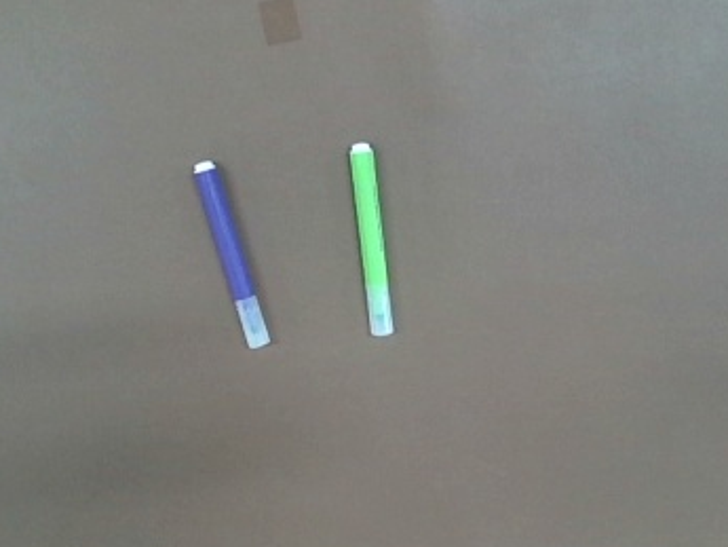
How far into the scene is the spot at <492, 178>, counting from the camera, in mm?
The spot at <492, 178> sits about 561 mm away.
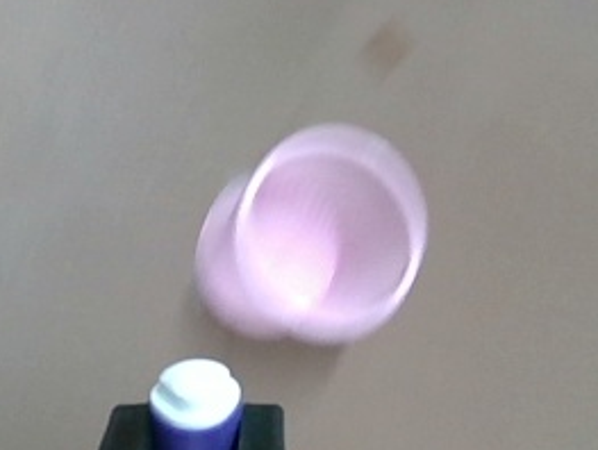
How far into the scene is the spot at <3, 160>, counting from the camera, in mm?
The spot at <3, 160> sits about 457 mm away.
